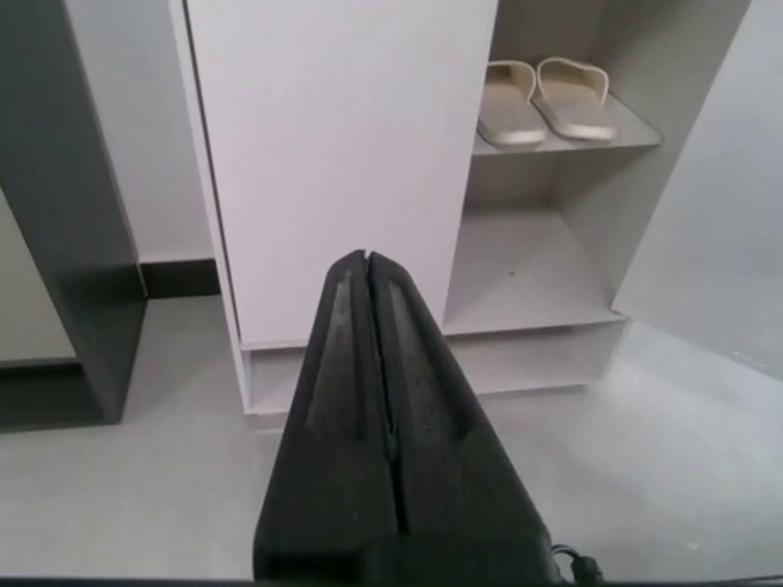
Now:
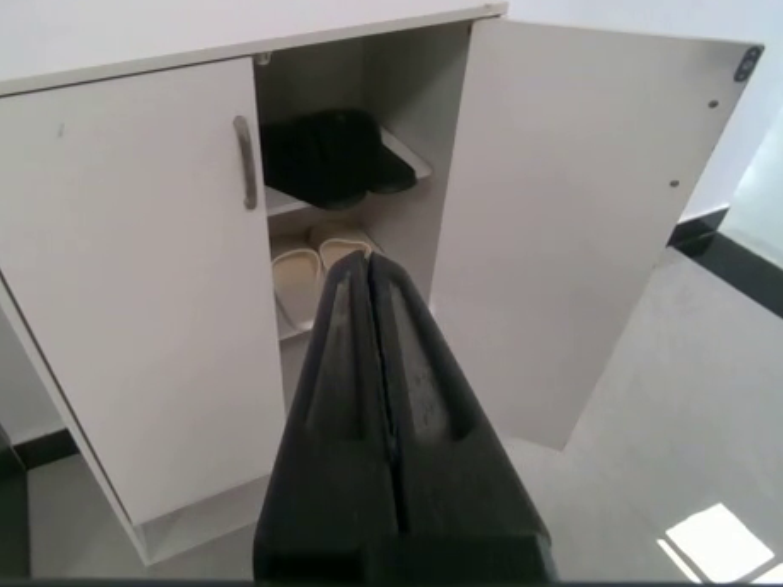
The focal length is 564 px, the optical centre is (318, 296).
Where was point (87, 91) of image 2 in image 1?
out of view
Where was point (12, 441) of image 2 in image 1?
[141, 259]
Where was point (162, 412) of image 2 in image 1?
[313, 180]
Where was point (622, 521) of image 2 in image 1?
out of view
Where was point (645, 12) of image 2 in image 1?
out of view
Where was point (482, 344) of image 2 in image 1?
[764, 204]
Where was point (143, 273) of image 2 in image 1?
out of view
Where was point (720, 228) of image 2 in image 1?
out of view
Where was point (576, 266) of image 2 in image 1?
out of view
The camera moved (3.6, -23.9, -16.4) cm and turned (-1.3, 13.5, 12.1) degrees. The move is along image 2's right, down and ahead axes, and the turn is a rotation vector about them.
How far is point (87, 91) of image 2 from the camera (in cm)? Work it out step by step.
Match in image 1: out of view, so can't triangulate
Depth by eye: about 40.9 cm
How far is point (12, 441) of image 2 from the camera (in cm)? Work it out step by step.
Match in image 1: (141, 259)
Lens distortion: small
With the camera's turn undone = (141, 259) rotated by (1.3, -13.5, -12.1) degrees = (-25, 299)
Shift in y = 299 - 441 = -142 px
Pixels from centre = 299 - 296 = 3 px
Depth = (focal length * move down - pixels from centre * move ahead) / shift = (564 * (-23.9) - 3 * (-16.4)) / (-142) = (-13479.6 - (-49.2)) / (-142) = -13430.4 / (-142) = 94.6 cm
